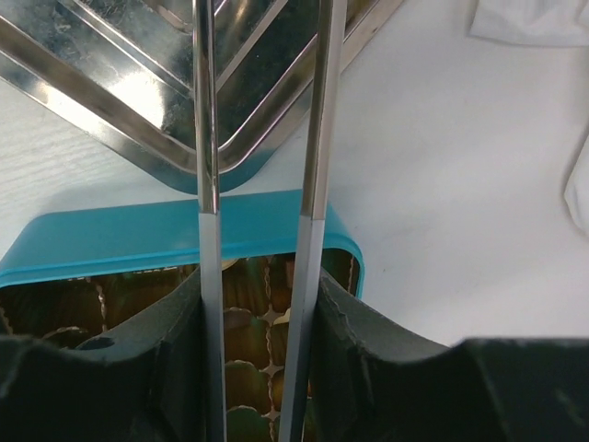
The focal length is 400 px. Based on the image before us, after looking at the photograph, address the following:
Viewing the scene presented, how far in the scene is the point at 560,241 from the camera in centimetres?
30.7

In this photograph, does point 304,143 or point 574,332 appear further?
point 574,332

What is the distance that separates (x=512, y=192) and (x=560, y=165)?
3.4cm

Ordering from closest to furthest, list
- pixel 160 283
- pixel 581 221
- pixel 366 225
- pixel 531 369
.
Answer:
pixel 531 369, pixel 160 283, pixel 366 225, pixel 581 221

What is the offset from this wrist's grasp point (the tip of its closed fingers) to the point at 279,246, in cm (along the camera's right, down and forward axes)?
(0.6, -0.6, 3.7)

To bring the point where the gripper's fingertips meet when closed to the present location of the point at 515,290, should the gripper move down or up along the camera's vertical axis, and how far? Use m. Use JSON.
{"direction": "down", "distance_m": 0.037}

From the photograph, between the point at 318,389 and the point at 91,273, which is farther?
the point at 91,273

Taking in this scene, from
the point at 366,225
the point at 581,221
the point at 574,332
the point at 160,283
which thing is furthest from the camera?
the point at 574,332

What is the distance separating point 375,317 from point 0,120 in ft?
0.647

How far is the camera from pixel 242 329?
9.07 inches

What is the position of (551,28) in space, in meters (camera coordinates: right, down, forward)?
(0.127, -0.096, 0.207)

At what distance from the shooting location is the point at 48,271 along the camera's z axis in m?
0.166

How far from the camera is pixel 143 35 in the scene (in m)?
0.179

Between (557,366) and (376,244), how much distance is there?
238mm

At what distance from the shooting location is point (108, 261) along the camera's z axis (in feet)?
0.561

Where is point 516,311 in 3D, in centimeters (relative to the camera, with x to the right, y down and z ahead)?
(18.1, 7.4, 33.7)

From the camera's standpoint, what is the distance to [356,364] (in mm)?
63

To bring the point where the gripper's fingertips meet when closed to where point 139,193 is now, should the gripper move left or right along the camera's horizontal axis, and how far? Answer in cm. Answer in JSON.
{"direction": "left", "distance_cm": 7.3}

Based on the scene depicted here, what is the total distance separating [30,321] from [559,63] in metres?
0.319

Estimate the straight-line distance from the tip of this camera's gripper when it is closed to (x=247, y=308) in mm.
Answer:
75

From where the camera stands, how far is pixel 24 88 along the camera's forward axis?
16.8cm

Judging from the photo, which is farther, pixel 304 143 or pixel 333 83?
pixel 304 143

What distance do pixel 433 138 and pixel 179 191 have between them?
0.494 ft

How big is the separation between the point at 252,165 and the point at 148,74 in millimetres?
68

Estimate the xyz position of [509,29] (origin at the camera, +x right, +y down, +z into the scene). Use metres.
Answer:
(0.107, -0.095, 0.206)

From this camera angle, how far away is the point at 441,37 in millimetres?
212

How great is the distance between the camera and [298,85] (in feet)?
0.662
